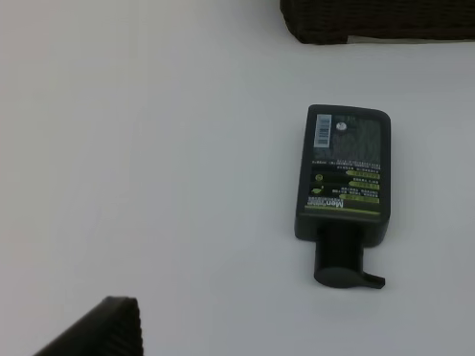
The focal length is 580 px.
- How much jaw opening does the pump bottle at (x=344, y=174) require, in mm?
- Somewhere near 63 mm.
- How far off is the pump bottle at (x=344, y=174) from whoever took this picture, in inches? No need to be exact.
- Roughly 16 in from the viewpoint.
